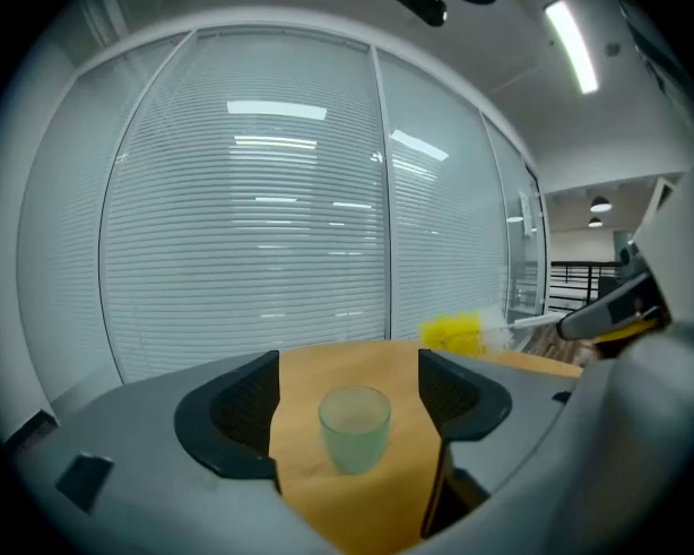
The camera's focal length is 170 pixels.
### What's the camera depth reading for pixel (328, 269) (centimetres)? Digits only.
54

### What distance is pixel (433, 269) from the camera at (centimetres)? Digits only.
71

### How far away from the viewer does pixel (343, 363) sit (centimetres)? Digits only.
43

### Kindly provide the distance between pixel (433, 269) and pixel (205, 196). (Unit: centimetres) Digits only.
89

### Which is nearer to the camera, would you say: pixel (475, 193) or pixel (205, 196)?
pixel (205, 196)

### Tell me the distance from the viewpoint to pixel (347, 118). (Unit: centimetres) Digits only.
53

